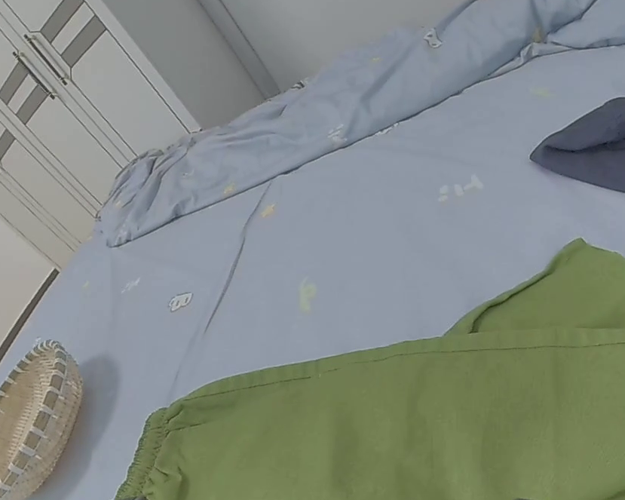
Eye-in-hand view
Need to know the nearer one: point <37, 130> or point <598, 54>.
(A) point <37, 130>
(B) point <598, 54>
Answer: B
Is point <397, 54> in front of point <467, 395>, as seen from the camera?
(A) No
(B) Yes
Answer: A
the camera and point <416, 100> more than 50 inches apart?
(A) No
(B) Yes
Answer: A
Is point <620, 477> nearer the camera than point <69, 175> is?
(A) Yes
(B) No
Answer: A
Could you work out the distance between point <467, 395> and point <416, 100>?
(A) 20.0 inches
(B) 29.7 inches
Answer: A
